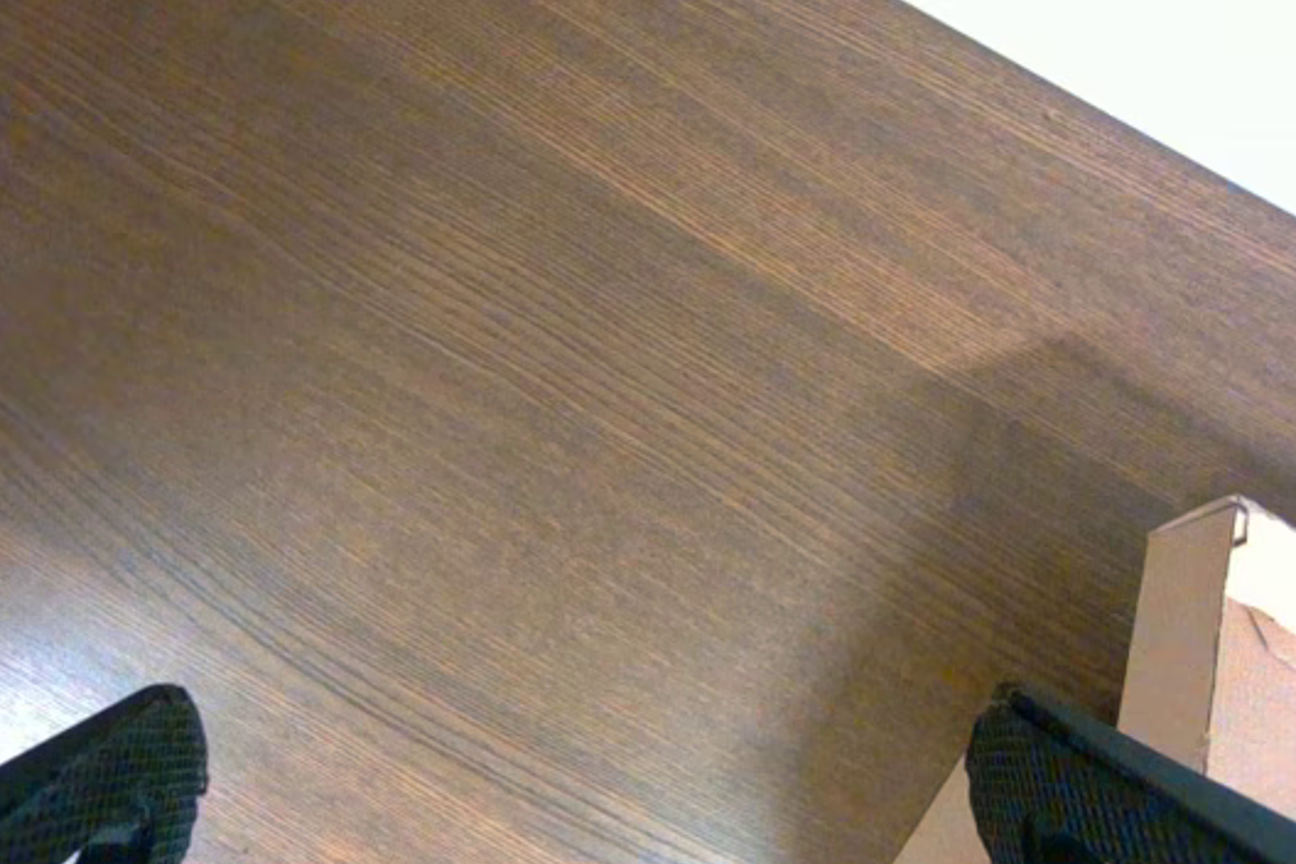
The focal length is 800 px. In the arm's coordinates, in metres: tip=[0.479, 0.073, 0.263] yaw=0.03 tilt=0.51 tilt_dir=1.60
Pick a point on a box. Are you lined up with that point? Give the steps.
Box: at (1265, 661)
Going straight down, the gripper lands at: (599, 544)
Error right in the picture: about 0.269 m
Error up in the picture: about -0.042 m
Picture right, in the arm's axes = (cos(yaw), sin(yaw)) = (cos(0.03), sin(0.03)) = (1.000, 0.030)
Picture up, in the arm's axes = (-sin(yaw), cos(yaw)) = (-0.030, 1.000)
Move = error right * picture right + error up * picture up = 0.269 * (1.000, 0.030) + (-0.042) * (-0.030, 1.000) = (0.270, -0.034) m
Target = tip + move = (0.479, 0.073) + (0.270, -0.034) = (0.749, 0.039) m
Distance to move = sqrt(0.270^2 + (-0.034)^2) = 0.272 m
Lined up (within 0.02 m)? 0.272 >= 0.02, so no
